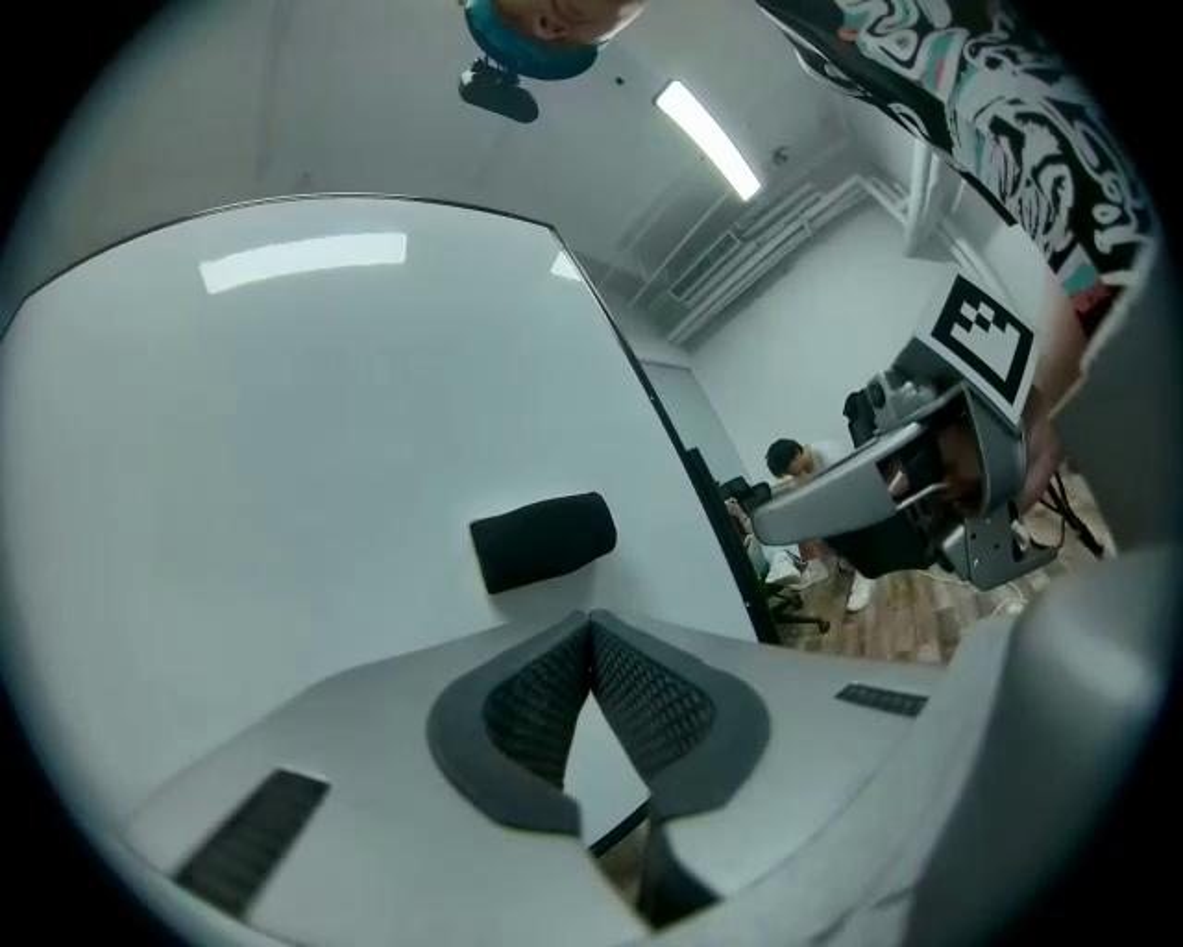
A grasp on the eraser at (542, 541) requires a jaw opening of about 5.2 centimeters.
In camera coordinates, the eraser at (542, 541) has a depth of 18.8 centimeters.
